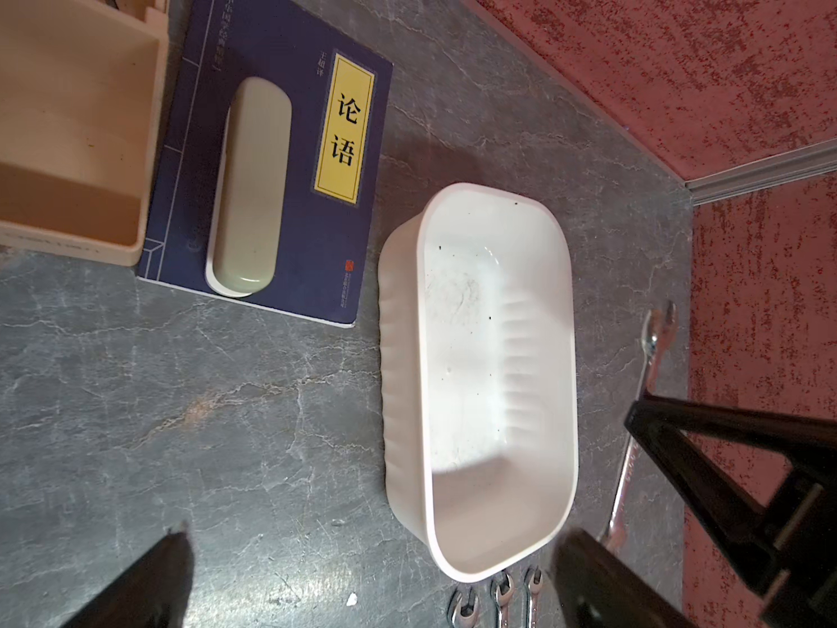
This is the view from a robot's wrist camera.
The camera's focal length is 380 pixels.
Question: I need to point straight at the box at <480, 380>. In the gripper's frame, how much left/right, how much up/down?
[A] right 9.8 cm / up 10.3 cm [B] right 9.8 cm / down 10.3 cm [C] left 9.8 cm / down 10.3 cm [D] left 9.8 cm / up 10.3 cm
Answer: [B]

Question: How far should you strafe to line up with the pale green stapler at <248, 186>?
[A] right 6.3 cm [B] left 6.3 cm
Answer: [B]

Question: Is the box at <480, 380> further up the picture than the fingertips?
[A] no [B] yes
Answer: [B]

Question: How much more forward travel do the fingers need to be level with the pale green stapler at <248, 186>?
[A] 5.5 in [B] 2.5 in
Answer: [A]

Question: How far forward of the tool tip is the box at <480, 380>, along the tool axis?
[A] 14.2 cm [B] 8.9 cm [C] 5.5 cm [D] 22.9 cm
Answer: [D]

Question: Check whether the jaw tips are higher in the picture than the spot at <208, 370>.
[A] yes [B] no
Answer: [B]

